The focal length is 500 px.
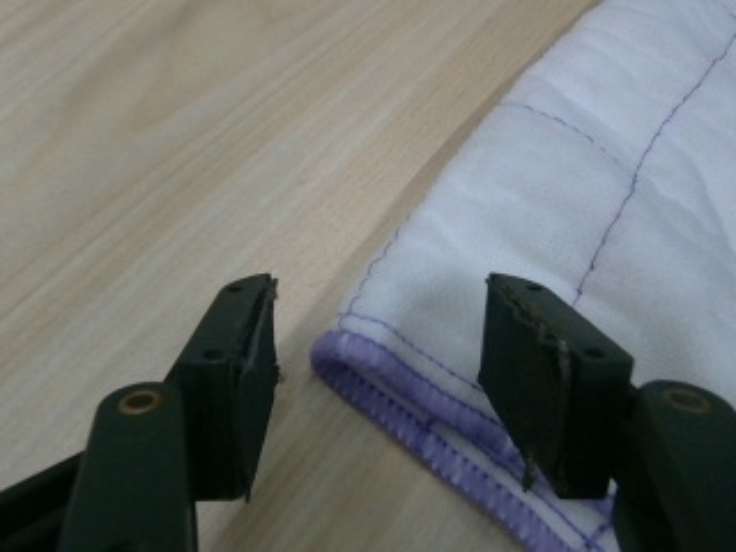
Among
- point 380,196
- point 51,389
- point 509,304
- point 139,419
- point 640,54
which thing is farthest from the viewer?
point 640,54

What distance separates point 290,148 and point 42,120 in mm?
71

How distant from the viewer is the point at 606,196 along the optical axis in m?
0.123

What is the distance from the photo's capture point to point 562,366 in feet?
0.233

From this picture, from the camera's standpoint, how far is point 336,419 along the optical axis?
0.117 meters

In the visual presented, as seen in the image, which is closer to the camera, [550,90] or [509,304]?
[509,304]

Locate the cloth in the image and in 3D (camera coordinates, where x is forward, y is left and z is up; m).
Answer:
(658, 173), at (0.137, -0.077, 0.027)

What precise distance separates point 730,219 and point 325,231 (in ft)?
0.384

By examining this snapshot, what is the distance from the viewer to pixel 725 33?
0.178 m

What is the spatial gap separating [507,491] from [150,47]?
0.154 metres

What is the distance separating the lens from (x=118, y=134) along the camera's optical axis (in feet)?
0.449

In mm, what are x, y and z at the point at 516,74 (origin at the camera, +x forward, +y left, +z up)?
(162, -47, 64)

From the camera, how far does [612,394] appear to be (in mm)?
69

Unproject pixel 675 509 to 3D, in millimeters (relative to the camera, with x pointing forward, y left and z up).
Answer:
(55, -33, -25)

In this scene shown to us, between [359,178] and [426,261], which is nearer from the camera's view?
[426,261]

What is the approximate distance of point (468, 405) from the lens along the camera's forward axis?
9.5 cm

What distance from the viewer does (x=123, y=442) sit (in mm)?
56

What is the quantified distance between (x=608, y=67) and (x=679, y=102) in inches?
0.98
